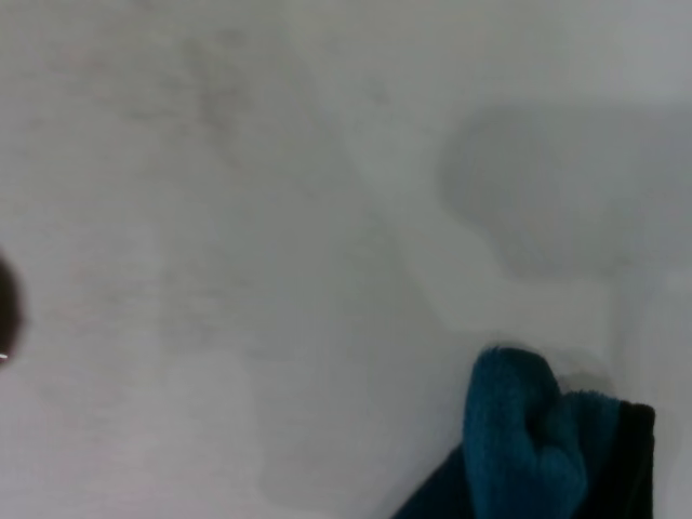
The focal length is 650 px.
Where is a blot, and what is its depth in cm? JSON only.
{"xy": [11, 292], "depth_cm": 19.2}
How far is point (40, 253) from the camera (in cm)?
19.3
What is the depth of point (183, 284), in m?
0.197
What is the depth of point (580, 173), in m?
0.209
